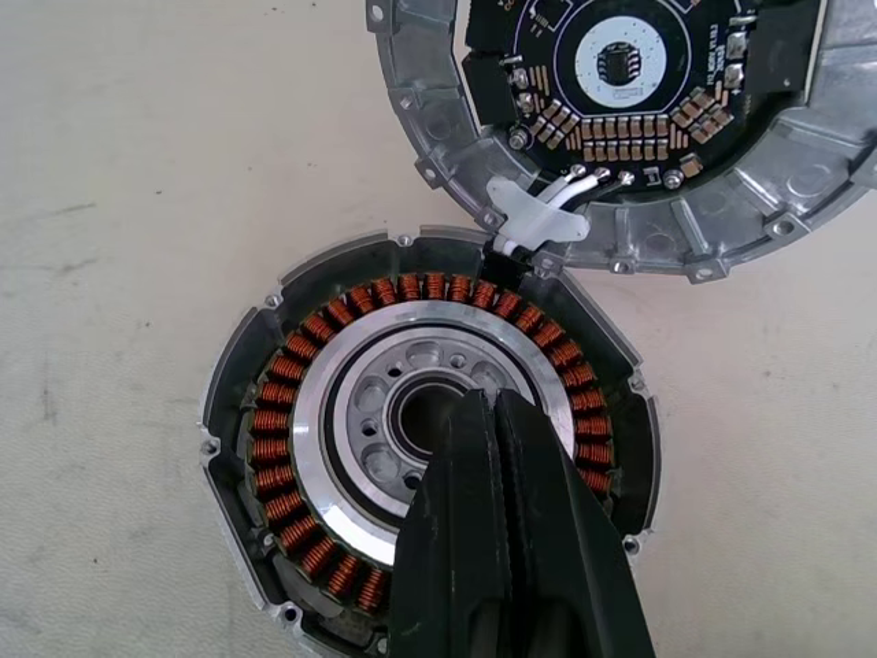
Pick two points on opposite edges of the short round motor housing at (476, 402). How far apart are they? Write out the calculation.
Real size ≈ 8.3 cm
Edge pixels: (218, 506), (627, 343)
Size in the image = √((627 − 218)² + (506 − 343)²) = 440 px
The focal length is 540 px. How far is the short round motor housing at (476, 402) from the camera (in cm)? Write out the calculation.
Distance from the camera = focal length × real size ÷ size in the image = 540 × 8.3 ÷ 440 = 10.2 cm
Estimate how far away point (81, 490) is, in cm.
12.0
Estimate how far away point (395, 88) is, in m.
0.110
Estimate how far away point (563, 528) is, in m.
0.065
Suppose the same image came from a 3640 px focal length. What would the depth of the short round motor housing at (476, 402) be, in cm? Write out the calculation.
Distance from the camera = focal length × real size ÷ size in the image = 3640 × 8.3 ÷ 440 = 68.7 cm
